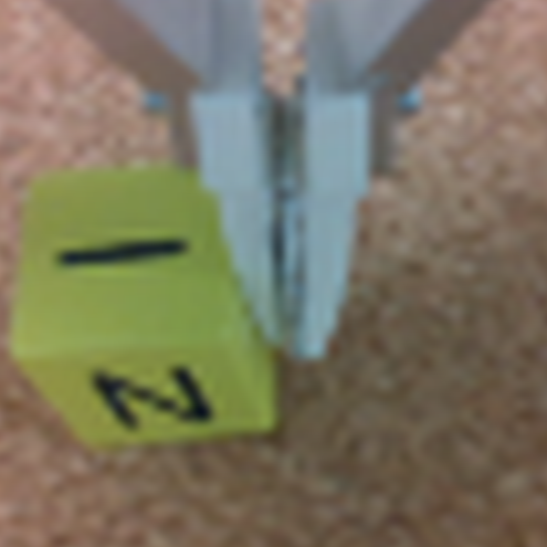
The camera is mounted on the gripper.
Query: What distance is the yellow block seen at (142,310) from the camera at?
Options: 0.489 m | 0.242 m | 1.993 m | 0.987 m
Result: 0.242 m
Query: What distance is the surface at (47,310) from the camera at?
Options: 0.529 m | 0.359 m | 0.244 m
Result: 0.244 m
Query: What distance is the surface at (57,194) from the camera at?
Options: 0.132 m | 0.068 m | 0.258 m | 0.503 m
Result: 0.258 m
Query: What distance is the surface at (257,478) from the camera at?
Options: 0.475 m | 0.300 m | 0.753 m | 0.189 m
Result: 0.189 m
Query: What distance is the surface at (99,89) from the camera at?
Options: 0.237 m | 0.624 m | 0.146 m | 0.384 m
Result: 0.237 m
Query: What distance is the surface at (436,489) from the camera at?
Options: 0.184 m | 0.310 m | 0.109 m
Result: 0.184 m
